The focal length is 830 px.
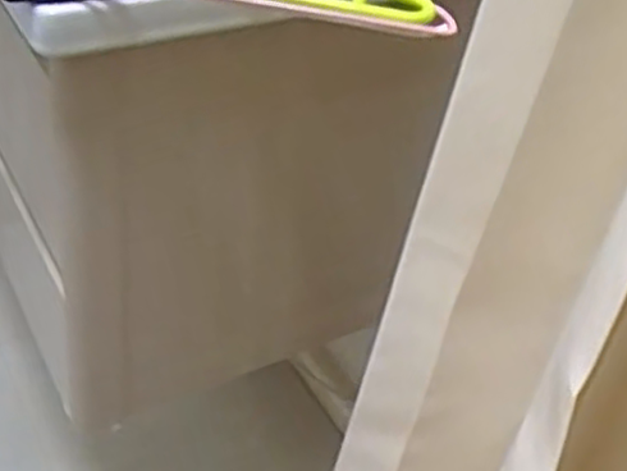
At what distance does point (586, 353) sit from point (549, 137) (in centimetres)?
9.0

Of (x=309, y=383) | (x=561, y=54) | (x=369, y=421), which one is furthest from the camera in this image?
(x=309, y=383)

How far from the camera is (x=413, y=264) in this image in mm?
450

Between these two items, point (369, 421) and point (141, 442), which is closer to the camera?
point (369, 421)

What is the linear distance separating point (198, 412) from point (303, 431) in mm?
157

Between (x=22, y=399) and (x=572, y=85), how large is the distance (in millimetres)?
1081

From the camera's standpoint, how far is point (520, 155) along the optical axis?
336mm

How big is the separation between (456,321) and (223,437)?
902mm

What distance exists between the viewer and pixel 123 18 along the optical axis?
47.7 centimetres

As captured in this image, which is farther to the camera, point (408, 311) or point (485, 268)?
point (408, 311)

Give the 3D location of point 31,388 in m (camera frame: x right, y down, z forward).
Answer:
(-0.416, 0.227, 1.209)

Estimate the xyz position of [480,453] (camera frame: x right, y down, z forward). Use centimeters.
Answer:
(9.0, 11.9, 47.3)

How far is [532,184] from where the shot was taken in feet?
1.138

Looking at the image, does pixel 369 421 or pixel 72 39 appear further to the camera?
pixel 369 421

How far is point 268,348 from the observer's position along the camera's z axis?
2.728ft

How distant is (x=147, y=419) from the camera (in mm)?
1242

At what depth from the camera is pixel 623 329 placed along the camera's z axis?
0.583m

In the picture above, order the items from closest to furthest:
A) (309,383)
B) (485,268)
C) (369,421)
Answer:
(485,268), (369,421), (309,383)

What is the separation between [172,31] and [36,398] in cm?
86.5

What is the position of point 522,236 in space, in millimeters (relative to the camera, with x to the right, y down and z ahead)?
(88, 0, 366)

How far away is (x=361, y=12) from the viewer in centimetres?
43.2

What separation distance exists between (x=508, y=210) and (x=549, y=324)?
0.080m

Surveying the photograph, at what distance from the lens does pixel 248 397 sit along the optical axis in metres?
1.223
